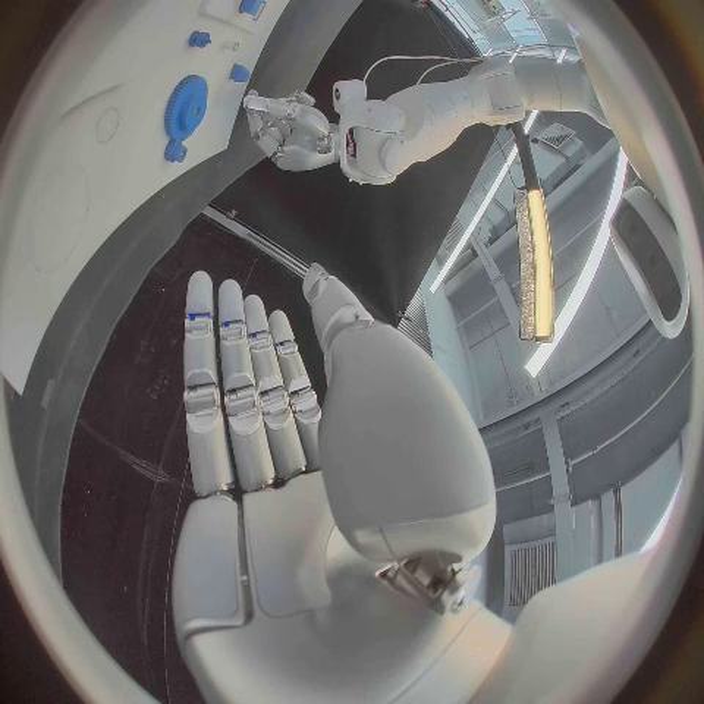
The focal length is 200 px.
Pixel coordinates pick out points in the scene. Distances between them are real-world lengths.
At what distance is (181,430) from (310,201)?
3.029 feet

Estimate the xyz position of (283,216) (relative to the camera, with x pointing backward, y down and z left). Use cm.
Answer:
(-84.4, -52.2, 29.5)

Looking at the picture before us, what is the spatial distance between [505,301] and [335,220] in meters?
2.378

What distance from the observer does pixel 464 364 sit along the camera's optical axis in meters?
2.356

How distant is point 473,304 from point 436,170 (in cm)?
225.4

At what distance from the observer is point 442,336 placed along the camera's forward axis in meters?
2.146

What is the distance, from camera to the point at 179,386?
0.536 m

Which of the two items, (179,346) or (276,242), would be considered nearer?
(179,346)

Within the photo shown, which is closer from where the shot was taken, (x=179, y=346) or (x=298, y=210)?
(x=179, y=346)

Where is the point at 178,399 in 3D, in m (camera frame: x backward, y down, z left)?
(-0.525, 0.130, 0.566)

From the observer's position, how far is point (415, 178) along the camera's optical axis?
2.572 ft

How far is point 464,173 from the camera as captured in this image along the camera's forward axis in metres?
0.767

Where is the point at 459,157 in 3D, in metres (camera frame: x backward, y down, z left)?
(-0.713, -0.780, -0.575)

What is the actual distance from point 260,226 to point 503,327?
2.778m

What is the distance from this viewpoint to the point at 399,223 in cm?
93.3

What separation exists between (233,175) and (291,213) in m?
0.557

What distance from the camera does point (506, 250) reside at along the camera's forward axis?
2194 millimetres

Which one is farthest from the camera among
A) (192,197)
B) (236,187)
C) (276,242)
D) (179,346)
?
(276,242)

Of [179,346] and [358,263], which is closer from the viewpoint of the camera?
[179,346]

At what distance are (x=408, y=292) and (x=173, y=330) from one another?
124.7 cm

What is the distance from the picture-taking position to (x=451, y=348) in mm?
2214

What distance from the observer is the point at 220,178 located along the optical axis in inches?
11.06

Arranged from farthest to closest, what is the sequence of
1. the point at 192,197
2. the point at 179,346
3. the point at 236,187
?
the point at 236,187, the point at 179,346, the point at 192,197
